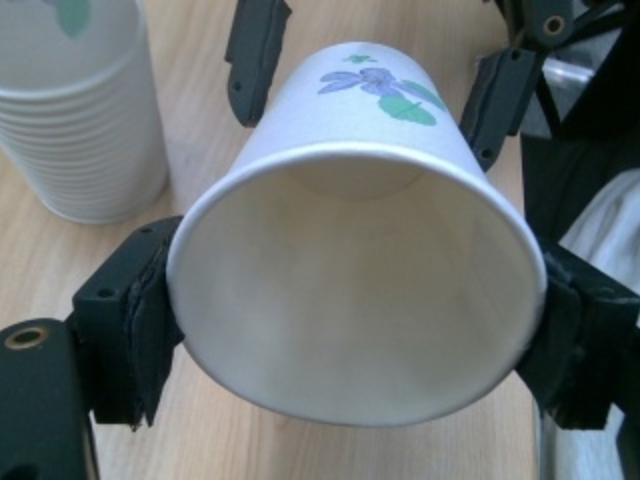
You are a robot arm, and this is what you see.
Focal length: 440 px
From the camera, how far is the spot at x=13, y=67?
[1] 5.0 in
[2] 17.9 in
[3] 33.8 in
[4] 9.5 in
1
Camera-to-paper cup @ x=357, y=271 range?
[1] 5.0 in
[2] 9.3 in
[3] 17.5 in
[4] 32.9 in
1
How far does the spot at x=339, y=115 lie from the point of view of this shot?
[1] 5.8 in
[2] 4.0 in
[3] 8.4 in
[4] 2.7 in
4
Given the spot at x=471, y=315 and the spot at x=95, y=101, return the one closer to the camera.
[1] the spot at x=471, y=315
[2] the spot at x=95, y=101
1
